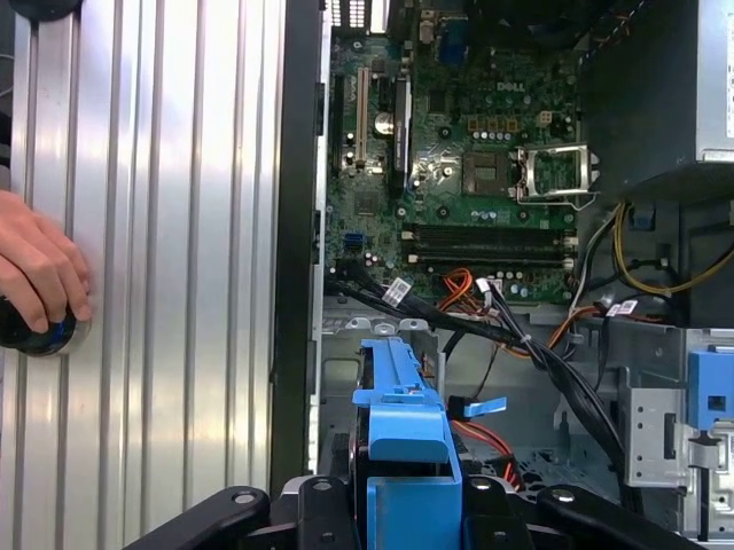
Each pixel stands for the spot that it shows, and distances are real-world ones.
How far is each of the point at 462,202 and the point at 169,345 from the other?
1.009ft

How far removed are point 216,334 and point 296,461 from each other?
0.209 meters

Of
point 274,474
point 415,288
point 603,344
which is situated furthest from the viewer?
point 415,288

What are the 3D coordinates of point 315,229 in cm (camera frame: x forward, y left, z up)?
(26.7, 2.8, 2.9)

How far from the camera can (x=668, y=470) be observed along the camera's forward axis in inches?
10.88

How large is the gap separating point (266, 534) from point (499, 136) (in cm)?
39.7

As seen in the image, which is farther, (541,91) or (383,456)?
(541,91)

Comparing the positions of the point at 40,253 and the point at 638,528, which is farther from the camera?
the point at 40,253

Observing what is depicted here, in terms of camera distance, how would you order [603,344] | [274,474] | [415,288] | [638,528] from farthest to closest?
[415,288], [603,344], [274,474], [638,528]

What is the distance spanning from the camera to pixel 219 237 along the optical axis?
1.425 feet

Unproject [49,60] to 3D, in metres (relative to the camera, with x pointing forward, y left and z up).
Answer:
(0.433, 0.303, 0.212)

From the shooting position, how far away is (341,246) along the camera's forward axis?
0.415 meters

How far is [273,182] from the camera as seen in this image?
0.441 meters

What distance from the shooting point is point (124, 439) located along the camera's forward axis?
16.94 inches

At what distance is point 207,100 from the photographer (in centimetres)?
43.6

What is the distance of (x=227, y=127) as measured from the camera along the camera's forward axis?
1.431 feet

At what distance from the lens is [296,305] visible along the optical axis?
0.260 metres

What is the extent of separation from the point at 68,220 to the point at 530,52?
467 millimetres

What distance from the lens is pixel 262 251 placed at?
437 mm

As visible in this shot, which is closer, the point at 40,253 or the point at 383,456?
the point at 383,456

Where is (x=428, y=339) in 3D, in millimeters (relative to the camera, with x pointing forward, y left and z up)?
(293, -41, -38)

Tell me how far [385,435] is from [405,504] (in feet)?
0.051

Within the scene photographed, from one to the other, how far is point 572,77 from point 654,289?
8.27 inches
